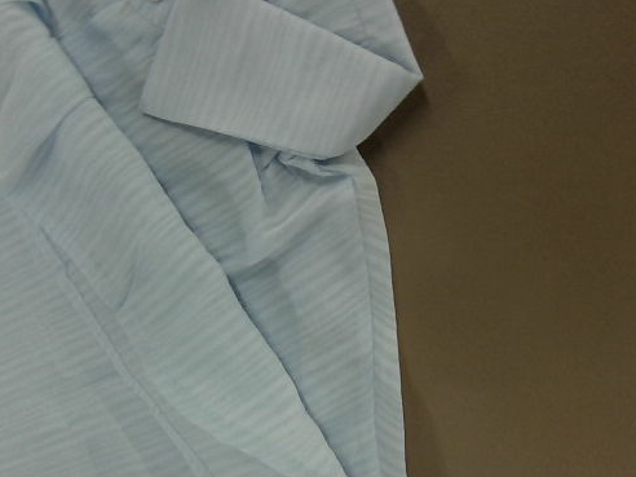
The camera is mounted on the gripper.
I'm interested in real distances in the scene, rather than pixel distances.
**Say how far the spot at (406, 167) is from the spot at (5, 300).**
8.3 in

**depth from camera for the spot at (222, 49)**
9.6 in

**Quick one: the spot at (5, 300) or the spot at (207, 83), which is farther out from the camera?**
the spot at (5, 300)

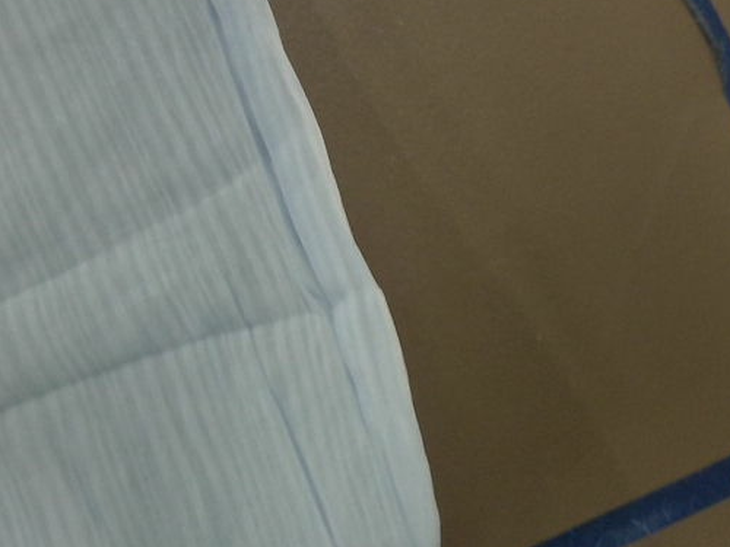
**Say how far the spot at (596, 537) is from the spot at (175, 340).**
5.0 in

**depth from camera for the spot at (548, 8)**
8.0 in

